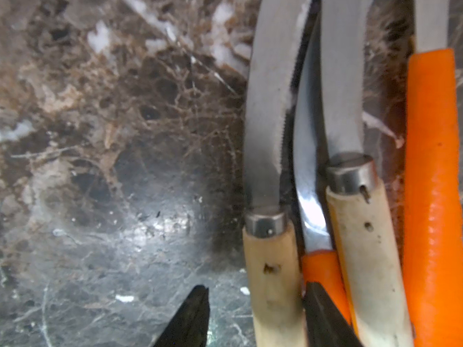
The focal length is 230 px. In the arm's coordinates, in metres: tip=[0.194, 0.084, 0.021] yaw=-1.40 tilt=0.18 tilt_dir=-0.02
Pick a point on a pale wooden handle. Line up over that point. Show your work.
Pale wooden handle: pixel (270, 255)
Going straight down, the gripper lands at: (258, 296)
Gap right in the picture ≈ 0.004 m
Gap up in the picture ≈ 0.022 m
Picture right, in the arm's axes = (cos(yaw), sin(yaw)) = (cos(-1.40), sin(-1.40)) = (0.170, -0.985)
Picture up, in the arm's axes = (-sin(yaw), cos(yaw)) = (0.985, 0.170)
Move = gap right × picture right + gap up × picture up = 0.004 × (0.170, -0.985) + 0.022 × (0.985, 0.170) = (0.022, 0.000) m
Target = tip + move = (0.194, 0.084) + (0.022, 0.000) = (0.216, 0.084) m
Length of the move = √(0.022² + 0.000²) = 0.022 m
Lined up before moving (within 0.02 m)? 0.022 ≥ 0.02, so no
